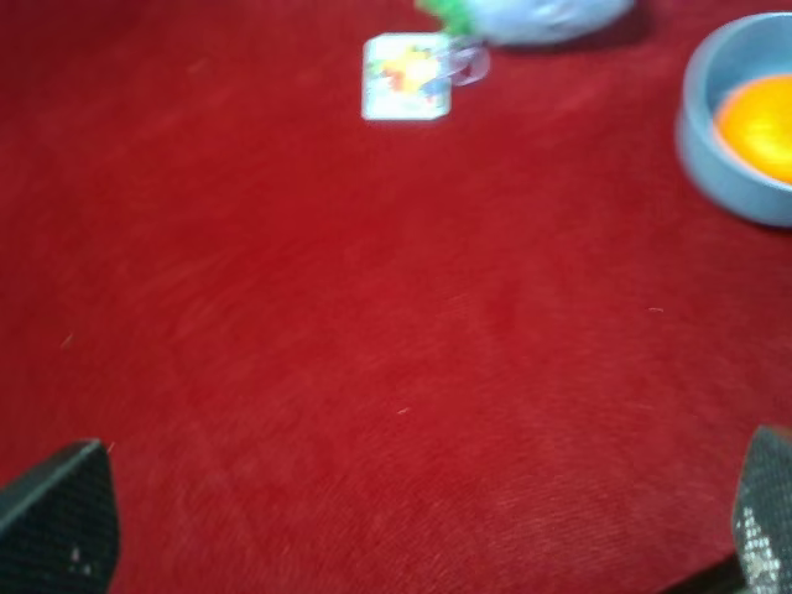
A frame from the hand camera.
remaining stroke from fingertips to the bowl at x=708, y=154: 30.7 cm.
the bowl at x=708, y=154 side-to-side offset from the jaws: 16.5 cm to the right.
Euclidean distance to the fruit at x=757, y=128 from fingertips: 34.9 cm.
